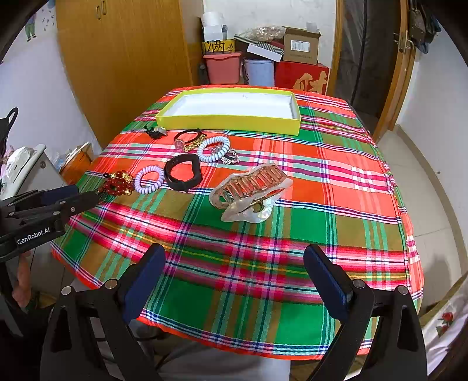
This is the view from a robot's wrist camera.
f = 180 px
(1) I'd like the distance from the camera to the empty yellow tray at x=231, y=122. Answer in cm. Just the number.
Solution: 29.8
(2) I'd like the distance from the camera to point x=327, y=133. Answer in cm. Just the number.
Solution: 30.1
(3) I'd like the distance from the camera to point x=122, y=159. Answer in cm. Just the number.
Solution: 29.3
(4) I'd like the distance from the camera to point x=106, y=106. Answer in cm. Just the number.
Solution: 78.8
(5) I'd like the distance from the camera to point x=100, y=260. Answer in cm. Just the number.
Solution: 17.1
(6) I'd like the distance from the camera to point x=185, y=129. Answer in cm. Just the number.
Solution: 32.8
